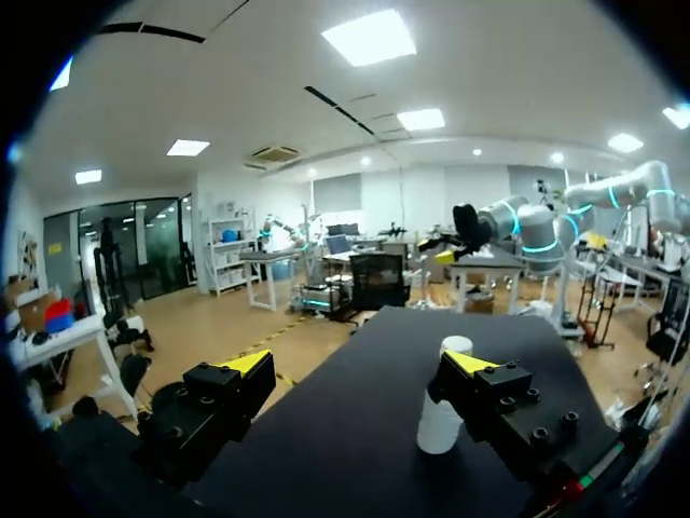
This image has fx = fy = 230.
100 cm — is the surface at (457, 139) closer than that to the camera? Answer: No.
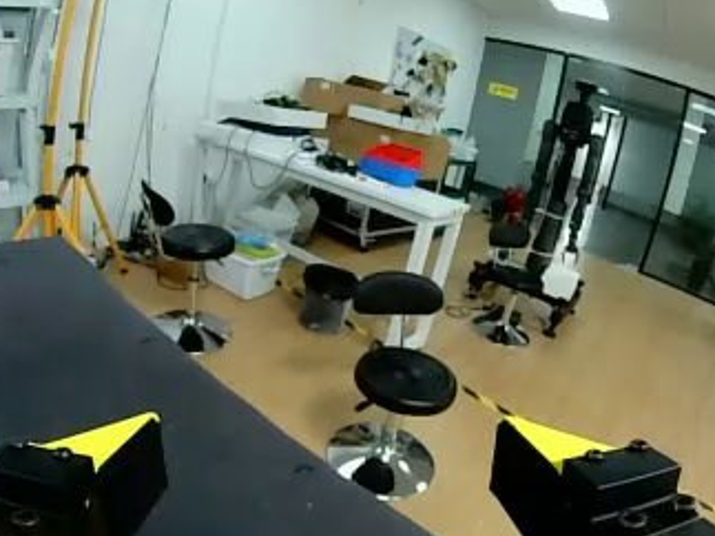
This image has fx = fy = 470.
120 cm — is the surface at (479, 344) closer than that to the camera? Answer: No.
